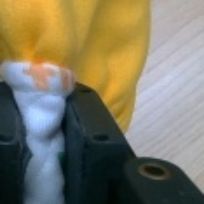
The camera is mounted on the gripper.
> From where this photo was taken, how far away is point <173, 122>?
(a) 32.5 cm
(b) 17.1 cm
(a)
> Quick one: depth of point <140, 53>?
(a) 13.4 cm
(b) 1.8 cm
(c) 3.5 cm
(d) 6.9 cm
(a)
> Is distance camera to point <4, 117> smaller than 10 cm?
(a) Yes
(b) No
(a)
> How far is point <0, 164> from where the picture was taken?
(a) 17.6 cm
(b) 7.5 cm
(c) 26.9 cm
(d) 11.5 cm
(b)
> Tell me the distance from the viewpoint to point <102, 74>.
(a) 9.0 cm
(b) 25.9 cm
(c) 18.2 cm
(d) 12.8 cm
(d)
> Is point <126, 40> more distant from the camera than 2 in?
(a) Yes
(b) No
(a)
